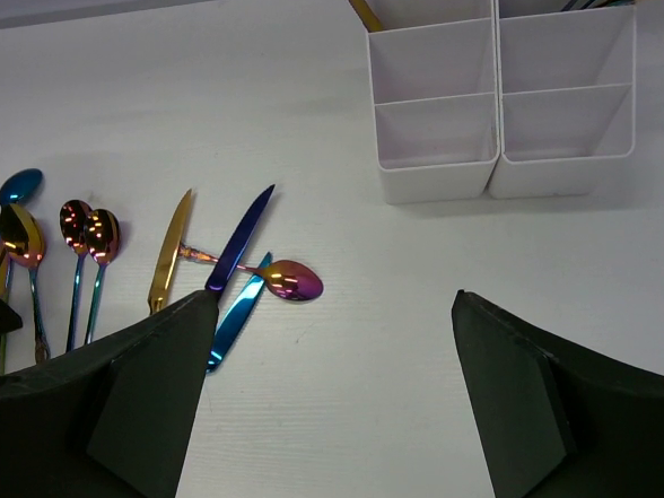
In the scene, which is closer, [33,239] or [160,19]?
[33,239]

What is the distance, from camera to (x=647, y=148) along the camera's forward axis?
390 mm

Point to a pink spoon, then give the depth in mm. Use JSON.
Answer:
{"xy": [293, 281], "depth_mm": 395}

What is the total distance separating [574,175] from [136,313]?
402 mm

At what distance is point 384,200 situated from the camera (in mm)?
409

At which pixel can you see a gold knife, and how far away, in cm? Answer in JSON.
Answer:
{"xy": [169, 252], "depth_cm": 43.0}

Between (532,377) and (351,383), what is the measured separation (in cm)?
29.7

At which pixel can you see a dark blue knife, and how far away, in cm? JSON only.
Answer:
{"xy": [239, 241], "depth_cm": 41.9}

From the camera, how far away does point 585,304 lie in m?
0.36

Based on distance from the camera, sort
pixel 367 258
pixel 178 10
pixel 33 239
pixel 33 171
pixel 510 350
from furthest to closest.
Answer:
pixel 178 10
pixel 33 171
pixel 33 239
pixel 367 258
pixel 510 350

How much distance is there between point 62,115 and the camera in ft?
1.68

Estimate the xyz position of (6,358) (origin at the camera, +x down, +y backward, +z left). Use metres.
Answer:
(0.106, -0.429, 0.316)

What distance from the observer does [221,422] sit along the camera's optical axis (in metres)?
0.38

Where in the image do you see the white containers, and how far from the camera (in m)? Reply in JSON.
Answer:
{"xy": [494, 94], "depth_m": 0.328}

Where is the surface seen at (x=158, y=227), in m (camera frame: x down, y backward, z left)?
(-0.022, -0.445, 0.174)

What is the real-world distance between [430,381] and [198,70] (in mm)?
411

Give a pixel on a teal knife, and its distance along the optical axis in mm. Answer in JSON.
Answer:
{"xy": [235, 313], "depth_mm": 401}

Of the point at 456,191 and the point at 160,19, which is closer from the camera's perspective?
the point at 456,191

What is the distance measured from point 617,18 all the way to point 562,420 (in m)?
0.35

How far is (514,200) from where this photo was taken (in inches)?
15.55

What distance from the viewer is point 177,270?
1.402 ft

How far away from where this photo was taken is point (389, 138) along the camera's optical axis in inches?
15.08
